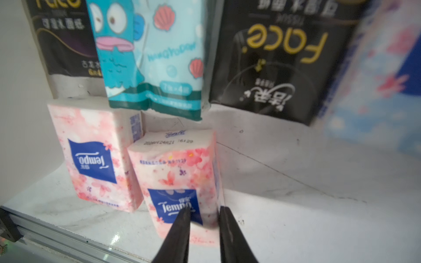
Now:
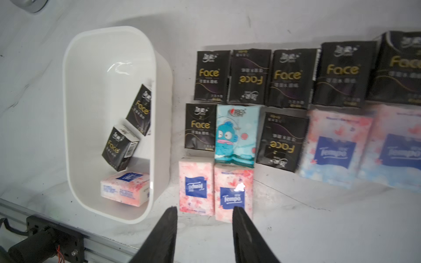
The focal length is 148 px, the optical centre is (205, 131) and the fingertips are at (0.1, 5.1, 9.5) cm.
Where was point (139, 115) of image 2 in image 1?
out of view
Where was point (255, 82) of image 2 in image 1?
out of view
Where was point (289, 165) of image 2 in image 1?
[298, 105]
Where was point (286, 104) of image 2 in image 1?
out of view
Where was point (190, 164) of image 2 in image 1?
[68, 112]
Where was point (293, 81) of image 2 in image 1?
out of view
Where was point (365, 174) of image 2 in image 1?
out of view
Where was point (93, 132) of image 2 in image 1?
out of view
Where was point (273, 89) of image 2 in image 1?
out of view
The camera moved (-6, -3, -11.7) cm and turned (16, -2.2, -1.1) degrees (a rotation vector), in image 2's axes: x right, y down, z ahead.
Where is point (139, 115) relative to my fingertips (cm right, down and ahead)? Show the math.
Same point in image 1: out of view, so can't triangulate
Estimated depth ≈ 22.8 cm
Right of the camera ≈ -10.1 cm
Down from the camera ≈ -2.3 cm
From the fingertips = (right, down, depth) − fingertips = (-10.1, -2.3, 22.8) − (0.1, 5.1, 9.5) = (-10.2, -7.4, 13.3) cm
If I closed now, would that point be between the fingertips? no
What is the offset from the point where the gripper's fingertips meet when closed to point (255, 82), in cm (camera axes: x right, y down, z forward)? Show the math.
Same point in image 1: out of view, so can't triangulate
Estimated depth ≈ 17.8 cm
Right of the camera ≈ 6.1 cm
Down from the camera ≈ -5.6 cm
From the fingertips = (right, down, depth) − fingertips = (6.1, -5.6, 17.8) − (0.1, 5.1, 9.5) = (6.0, -10.7, 8.3) cm
If I closed now, would that point be between the fingertips? no
